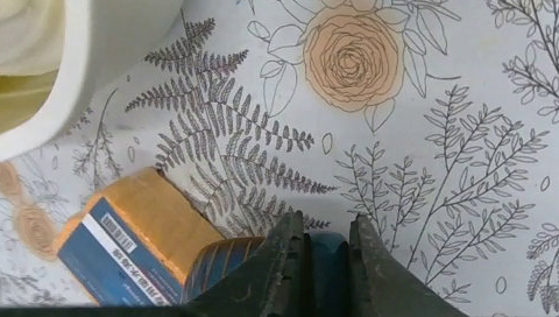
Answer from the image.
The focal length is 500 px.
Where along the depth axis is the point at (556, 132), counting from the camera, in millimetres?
Approximately 161 mm

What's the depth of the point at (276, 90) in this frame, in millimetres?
Approximately 208 mm

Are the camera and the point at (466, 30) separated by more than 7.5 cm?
Yep

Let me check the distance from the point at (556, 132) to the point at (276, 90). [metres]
Approximately 0.107 m

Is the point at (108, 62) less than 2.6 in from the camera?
Nope

